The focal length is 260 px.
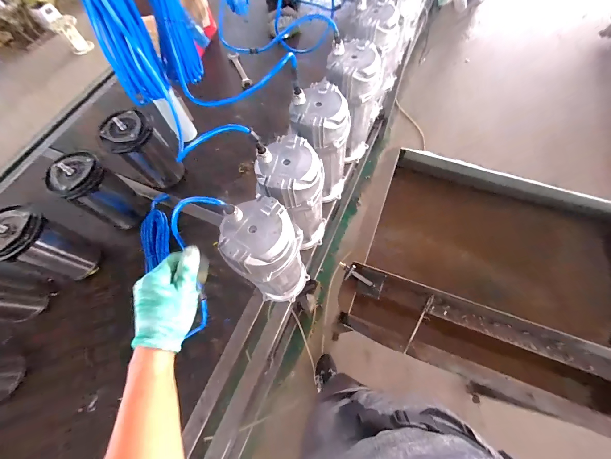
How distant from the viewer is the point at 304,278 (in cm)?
67.5

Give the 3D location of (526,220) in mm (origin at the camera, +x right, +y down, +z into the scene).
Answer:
(777, -32, 914)

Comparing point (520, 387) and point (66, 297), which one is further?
point (66, 297)

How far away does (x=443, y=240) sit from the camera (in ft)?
3.324

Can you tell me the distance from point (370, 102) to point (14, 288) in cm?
99.5

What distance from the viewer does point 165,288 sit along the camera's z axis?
0.337m

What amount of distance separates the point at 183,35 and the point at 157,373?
24.38 inches

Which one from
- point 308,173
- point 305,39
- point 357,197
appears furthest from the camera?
point 357,197

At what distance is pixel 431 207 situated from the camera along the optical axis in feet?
3.165

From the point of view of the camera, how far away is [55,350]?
701mm

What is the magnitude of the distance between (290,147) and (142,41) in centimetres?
33.7

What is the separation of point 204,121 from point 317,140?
1.847 ft

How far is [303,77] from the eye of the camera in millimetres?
1054

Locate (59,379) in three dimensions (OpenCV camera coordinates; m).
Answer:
(-0.662, 0.404, 0.702)

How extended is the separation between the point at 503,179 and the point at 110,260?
4.171ft

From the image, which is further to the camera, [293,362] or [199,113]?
[293,362]

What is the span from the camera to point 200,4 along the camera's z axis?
1020 mm

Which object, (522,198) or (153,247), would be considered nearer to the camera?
(153,247)

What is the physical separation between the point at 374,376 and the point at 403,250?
0.707 meters

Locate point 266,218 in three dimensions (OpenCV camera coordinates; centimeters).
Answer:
(-6.4, -1.8, 42.5)

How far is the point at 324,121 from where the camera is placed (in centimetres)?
50.7

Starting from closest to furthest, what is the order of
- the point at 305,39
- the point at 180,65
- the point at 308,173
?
1. the point at 308,173
2. the point at 180,65
3. the point at 305,39

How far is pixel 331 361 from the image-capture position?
4.304 ft
